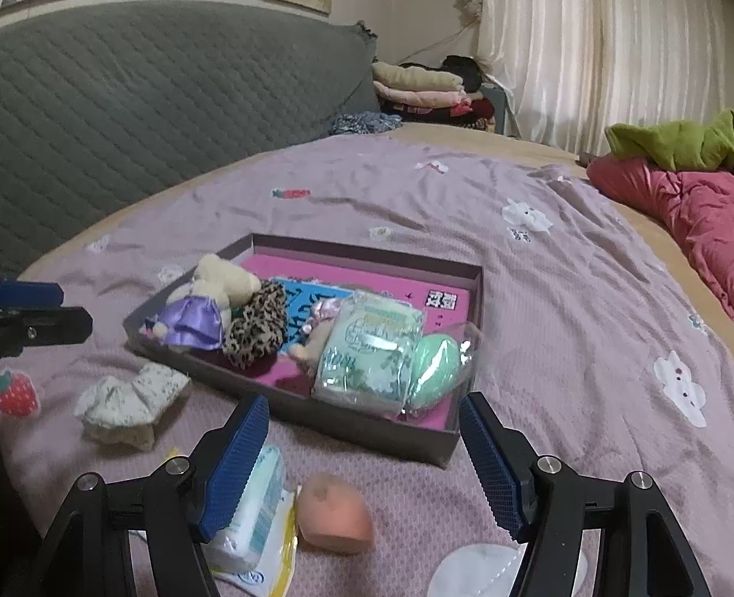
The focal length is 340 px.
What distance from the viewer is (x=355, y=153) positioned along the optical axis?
0.841 m

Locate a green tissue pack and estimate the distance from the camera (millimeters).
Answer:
(370, 355), 192 millimeters

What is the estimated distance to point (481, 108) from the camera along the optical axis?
6.032 feet

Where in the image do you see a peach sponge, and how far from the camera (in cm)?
(334,514), 14.5 cm

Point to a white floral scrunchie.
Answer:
(129,404)

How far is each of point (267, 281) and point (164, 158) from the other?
641mm

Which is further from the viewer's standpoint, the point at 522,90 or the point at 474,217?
the point at 522,90

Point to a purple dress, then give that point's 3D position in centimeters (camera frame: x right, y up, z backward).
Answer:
(208, 300), at (-12.6, -0.1, -25.0)

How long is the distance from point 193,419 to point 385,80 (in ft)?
6.394

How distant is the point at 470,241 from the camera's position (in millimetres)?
436

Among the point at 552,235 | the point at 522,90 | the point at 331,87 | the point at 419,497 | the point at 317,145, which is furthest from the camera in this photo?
the point at 522,90

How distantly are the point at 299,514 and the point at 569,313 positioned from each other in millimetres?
319

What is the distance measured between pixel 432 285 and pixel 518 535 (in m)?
0.326

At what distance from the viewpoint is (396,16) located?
2053 millimetres

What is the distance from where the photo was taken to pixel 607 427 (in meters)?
0.204

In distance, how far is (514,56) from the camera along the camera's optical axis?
6.335 feet

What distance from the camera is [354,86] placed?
145.0 cm

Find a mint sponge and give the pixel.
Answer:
[436,371]

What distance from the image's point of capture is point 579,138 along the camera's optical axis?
2.046 metres

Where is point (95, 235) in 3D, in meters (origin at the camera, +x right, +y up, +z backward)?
(-0.508, 0.121, -0.477)

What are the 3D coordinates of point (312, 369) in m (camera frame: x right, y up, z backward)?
(-0.036, -0.047, -0.218)

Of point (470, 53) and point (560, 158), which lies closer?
point (560, 158)

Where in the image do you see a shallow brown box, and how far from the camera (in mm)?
[430, 448], 187 mm
